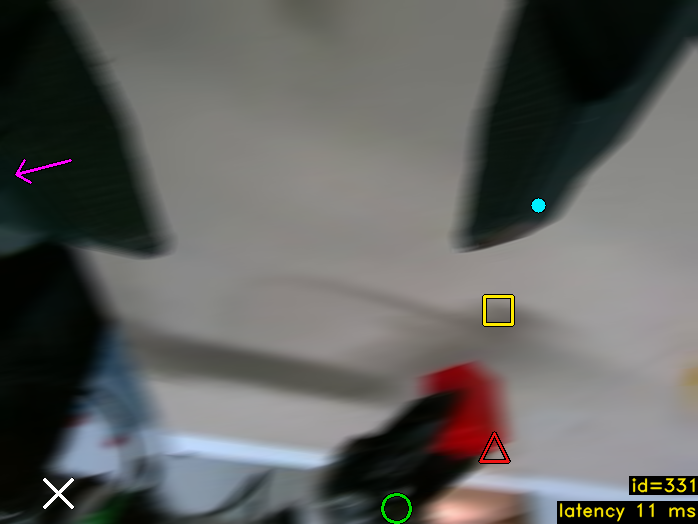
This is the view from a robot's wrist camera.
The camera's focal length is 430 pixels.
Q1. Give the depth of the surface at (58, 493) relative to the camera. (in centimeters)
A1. ~29.2 centimetres

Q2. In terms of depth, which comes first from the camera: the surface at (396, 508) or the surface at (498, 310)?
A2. the surface at (396, 508)

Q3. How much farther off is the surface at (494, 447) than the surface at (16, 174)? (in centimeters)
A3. ~20.2 centimetres

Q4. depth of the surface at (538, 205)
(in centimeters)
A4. ~7.2 centimetres

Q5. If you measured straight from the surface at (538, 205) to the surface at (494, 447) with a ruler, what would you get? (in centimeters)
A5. ~23.6 centimetres

